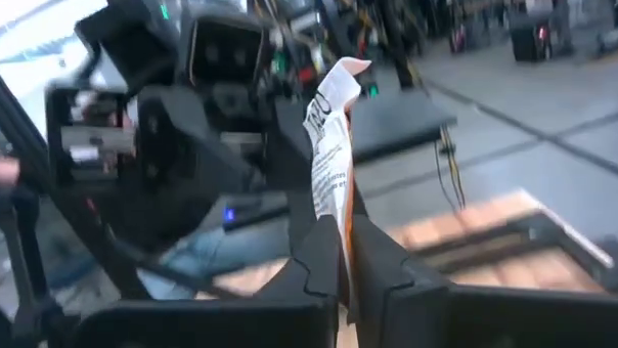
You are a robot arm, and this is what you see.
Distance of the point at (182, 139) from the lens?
17 centimetres
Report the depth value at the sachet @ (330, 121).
12 centimetres
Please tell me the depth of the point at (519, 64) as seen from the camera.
430 centimetres
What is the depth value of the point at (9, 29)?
353 centimetres
